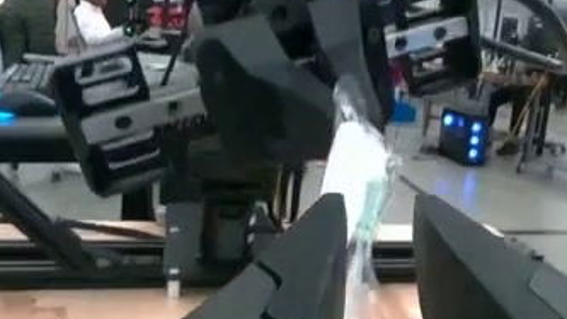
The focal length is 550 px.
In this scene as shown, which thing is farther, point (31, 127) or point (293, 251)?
point (31, 127)

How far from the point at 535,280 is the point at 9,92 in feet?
3.371

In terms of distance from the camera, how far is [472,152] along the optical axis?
4.813m

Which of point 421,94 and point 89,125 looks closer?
point 89,125

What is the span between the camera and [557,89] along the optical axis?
15.415 ft

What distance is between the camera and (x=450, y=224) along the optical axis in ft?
0.287

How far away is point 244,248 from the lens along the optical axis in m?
0.576

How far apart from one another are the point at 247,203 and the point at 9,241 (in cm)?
24.9

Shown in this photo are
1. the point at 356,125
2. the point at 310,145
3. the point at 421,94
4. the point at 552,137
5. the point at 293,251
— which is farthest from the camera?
the point at 552,137

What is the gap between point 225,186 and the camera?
22.07 inches

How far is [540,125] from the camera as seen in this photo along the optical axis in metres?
4.844

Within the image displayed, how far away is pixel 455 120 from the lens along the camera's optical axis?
16.202ft

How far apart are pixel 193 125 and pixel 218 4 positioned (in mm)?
54

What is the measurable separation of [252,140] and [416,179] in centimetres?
425.1

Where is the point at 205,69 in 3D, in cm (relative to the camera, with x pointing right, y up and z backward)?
(-2.9, 3.4, -20.8)

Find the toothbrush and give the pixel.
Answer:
[361, 181]

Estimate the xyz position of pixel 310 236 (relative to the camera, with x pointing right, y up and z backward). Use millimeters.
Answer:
(4, -12, -85)

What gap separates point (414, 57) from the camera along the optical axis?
0.820 ft
